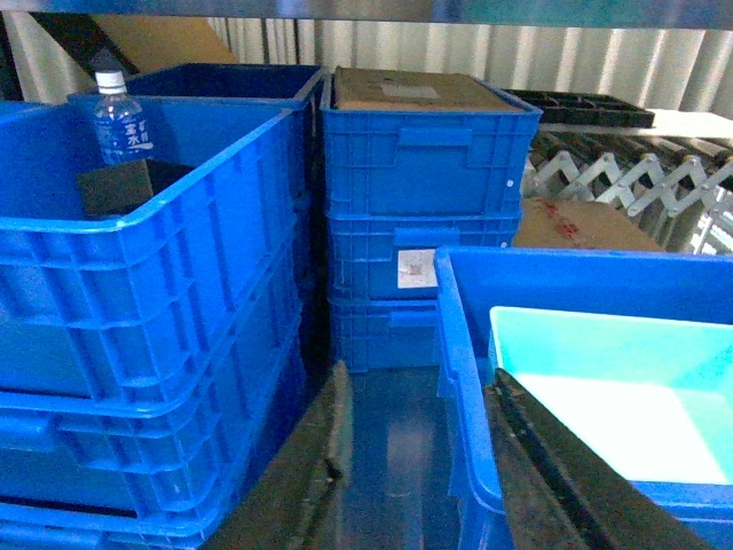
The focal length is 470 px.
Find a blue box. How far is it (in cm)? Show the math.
Location: (395, 163)
Edges: (325, 146), (526, 154)
Size in the image = √((526 - 325)² + (154 - 146)²) = 201 px
True size ≈ 29.7 cm
Depth = focal length × true size / size in the image = 470 × 29.7 / 201 = 69.4 cm
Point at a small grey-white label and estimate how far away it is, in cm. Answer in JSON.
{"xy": [416, 272], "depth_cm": 77.2}
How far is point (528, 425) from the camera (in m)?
0.081
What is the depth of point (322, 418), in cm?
8.3
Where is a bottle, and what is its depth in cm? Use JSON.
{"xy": [120, 123], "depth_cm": 58.6}
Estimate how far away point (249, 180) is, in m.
0.505
